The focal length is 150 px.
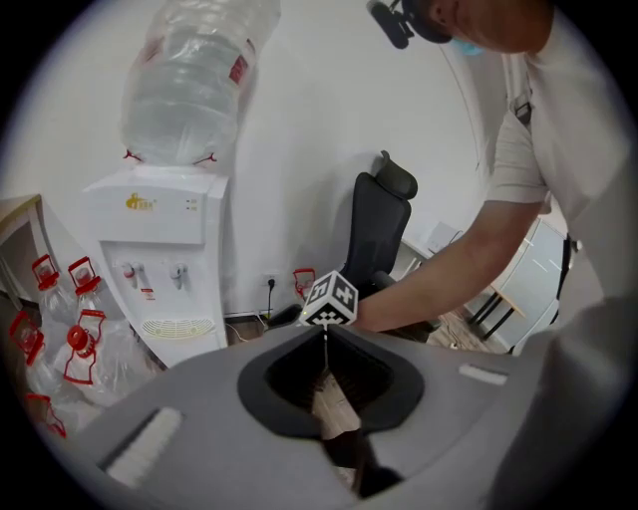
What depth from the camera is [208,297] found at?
13.09 inches

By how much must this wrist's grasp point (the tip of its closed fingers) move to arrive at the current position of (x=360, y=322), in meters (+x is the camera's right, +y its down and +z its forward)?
(0.064, 0.072, 0.146)

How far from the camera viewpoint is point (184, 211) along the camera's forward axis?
201 mm

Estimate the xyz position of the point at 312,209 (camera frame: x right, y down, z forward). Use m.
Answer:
(-0.036, -0.196, 0.653)

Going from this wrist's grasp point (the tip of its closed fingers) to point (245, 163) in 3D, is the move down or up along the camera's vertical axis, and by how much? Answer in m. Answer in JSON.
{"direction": "up", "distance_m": 0.353}

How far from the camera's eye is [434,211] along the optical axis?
1168mm

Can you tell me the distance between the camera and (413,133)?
639mm

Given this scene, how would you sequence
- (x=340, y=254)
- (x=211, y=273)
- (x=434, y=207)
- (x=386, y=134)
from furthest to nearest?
1. (x=434, y=207)
2. (x=340, y=254)
3. (x=386, y=134)
4. (x=211, y=273)

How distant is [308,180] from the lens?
56.9 centimetres

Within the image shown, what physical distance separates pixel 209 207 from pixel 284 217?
0.401m

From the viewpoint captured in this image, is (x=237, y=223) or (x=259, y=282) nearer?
(x=237, y=223)

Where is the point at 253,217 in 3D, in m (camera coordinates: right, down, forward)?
(-0.260, -0.140, 0.550)

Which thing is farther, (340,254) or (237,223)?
(340,254)

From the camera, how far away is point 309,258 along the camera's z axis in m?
0.809

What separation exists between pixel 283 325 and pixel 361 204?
0.541 m

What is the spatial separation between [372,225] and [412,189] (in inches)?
14.30

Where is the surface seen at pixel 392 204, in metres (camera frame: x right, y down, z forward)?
(0.376, -0.258, 0.730)

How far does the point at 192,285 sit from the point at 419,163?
124.8cm

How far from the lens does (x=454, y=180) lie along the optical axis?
3.592 feet

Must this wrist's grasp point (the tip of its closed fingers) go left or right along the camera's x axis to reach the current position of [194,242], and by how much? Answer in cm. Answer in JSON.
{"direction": "left", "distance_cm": 24.7}

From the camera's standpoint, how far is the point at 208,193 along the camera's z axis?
0.700 feet

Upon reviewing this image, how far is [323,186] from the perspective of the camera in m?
0.614

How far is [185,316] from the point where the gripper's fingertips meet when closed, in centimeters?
48.0

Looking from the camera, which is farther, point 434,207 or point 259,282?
point 434,207

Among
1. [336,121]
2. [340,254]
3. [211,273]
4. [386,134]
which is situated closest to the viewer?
[211,273]

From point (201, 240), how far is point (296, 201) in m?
0.422

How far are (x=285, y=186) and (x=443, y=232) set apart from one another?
117.0 centimetres
